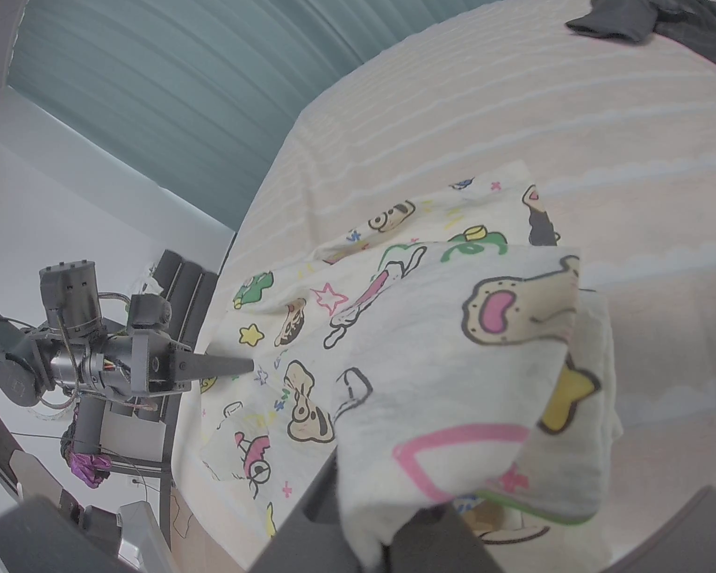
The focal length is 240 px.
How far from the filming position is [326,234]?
296 millimetres

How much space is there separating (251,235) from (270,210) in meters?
0.072

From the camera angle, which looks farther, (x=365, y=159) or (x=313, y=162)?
(x=313, y=162)

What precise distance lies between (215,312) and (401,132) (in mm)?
482

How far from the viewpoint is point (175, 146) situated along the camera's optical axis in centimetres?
134.4

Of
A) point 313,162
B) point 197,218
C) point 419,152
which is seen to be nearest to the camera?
point 419,152

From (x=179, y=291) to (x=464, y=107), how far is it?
6.562 feet

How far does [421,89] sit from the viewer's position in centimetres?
35.4

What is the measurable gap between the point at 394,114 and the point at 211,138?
161.2 cm

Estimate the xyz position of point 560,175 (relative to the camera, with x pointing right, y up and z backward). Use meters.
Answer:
(0.153, 0.088, -0.141)

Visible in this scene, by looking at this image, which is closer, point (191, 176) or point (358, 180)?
point (358, 180)

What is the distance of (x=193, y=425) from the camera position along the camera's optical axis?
32.5 centimetres

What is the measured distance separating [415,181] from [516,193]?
114 millimetres

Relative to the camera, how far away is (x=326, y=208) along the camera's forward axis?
331 millimetres

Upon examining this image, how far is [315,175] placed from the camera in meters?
0.421

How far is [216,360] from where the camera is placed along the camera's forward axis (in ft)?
0.598

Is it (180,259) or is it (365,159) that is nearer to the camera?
(365,159)

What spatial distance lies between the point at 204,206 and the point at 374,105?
1.977 meters

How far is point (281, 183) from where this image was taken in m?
0.552

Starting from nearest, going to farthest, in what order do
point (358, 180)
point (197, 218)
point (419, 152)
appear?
1. point (419, 152)
2. point (358, 180)
3. point (197, 218)

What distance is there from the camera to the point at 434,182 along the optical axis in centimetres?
22.1

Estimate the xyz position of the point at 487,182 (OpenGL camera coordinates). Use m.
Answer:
(0.100, 0.082, -0.167)

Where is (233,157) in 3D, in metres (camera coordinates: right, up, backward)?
(-0.883, 0.921, -1.509)
